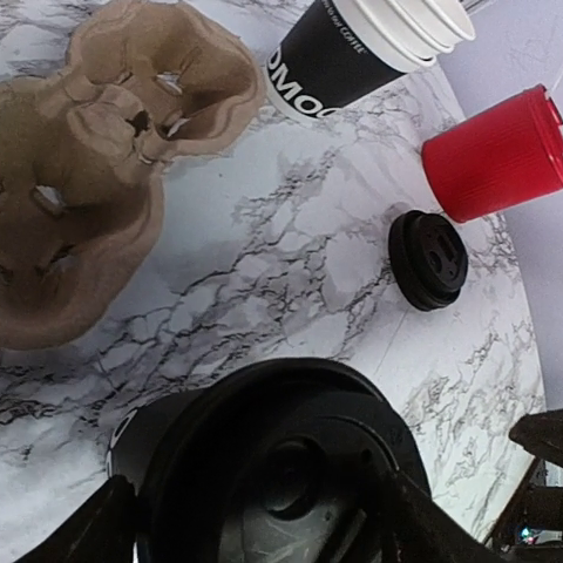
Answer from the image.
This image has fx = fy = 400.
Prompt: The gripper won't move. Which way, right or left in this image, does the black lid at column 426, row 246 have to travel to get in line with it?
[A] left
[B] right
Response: A

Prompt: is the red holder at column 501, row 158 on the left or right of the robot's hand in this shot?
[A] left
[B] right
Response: B

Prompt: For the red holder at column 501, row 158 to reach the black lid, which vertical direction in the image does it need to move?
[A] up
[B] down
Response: B

